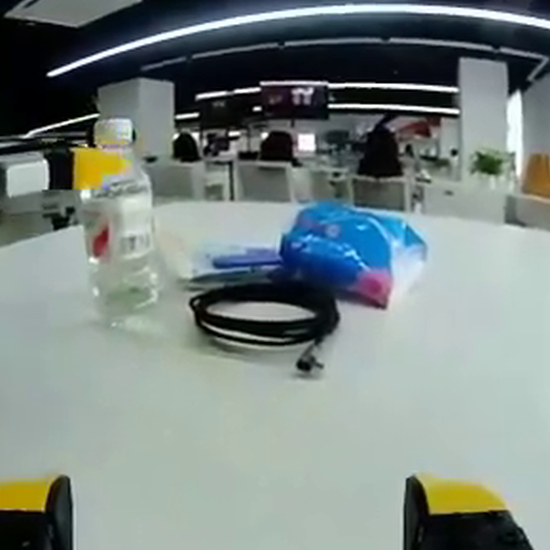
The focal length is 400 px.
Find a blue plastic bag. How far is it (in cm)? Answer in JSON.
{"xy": [351, 249], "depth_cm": 39.9}
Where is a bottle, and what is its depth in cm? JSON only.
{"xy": [114, 211], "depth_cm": 32.5}
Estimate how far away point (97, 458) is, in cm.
19.7
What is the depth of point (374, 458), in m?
0.19
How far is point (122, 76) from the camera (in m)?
5.58
